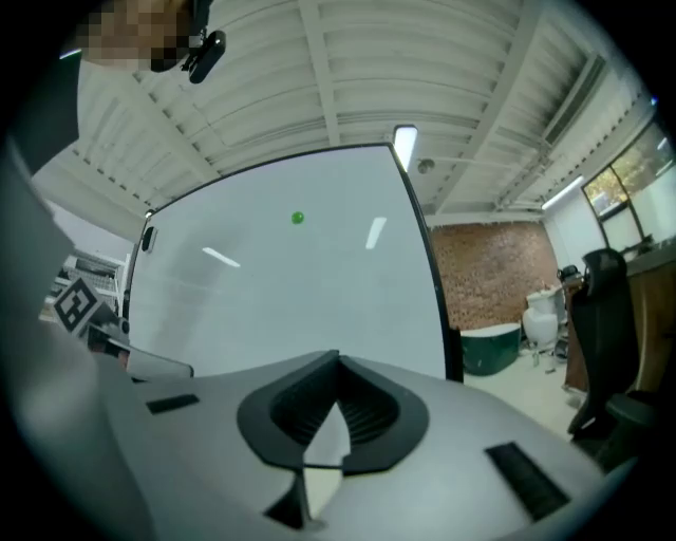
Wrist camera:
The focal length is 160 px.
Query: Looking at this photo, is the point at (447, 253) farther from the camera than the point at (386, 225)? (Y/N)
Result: Y
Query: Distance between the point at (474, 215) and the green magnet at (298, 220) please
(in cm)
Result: 375.5
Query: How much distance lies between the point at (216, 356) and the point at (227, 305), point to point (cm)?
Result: 14.0
